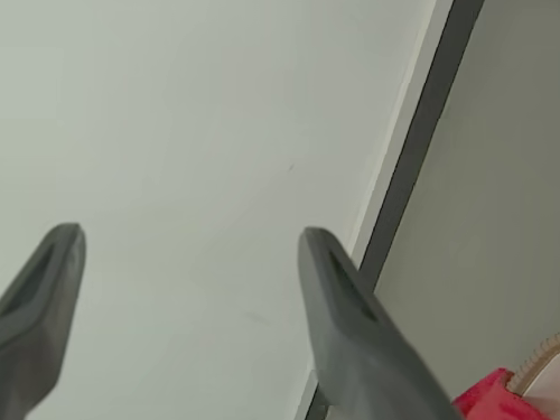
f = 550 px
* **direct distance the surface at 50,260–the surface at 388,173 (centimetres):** 75.6
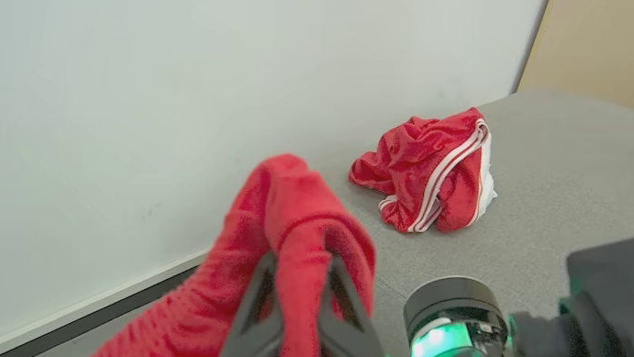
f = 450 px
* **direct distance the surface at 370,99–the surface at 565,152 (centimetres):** 48.7
